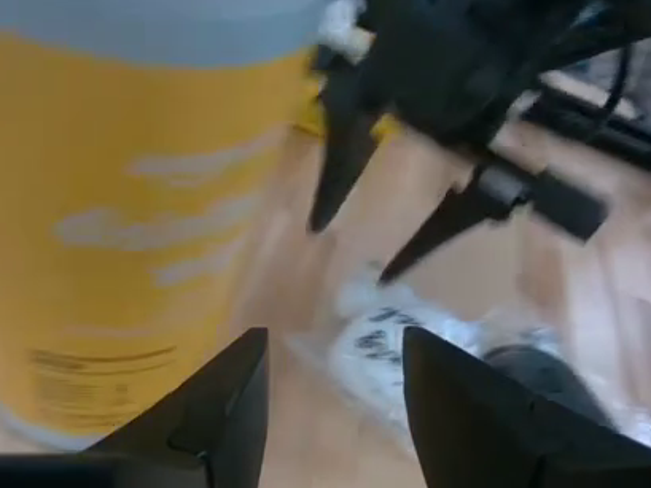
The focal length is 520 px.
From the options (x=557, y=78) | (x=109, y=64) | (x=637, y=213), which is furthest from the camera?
(x=557, y=78)

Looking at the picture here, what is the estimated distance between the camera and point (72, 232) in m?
0.119

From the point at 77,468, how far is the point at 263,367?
5.6 cm

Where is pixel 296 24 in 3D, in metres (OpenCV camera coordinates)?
(-0.006, -0.047, 0.112)

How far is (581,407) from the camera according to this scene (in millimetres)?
296

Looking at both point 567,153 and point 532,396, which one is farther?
point 567,153

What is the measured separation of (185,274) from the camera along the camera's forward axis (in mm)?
145

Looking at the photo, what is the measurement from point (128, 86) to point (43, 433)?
0.549 ft

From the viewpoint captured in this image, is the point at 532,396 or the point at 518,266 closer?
the point at 532,396

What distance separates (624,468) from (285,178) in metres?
0.349

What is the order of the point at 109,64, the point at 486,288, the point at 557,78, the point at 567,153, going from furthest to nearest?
the point at 557,78
the point at 567,153
the point at 486,288
the point at 109,64

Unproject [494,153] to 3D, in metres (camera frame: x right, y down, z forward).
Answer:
(0.083, -0.044, 0.260)

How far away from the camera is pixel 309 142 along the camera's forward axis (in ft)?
1.405

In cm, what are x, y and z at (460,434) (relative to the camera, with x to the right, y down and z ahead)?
(2.0, 2.9, 7.8)

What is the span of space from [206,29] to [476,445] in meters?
0.083

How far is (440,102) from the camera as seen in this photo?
0.210m

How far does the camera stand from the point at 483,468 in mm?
72

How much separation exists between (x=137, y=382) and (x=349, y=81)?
0.571 feet

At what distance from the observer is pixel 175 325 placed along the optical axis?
0.164 m

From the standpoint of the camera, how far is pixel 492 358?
31.3 cm

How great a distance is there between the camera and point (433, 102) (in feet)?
0.692

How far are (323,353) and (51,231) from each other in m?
0.192

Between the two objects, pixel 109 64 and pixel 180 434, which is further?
pixel 109 64
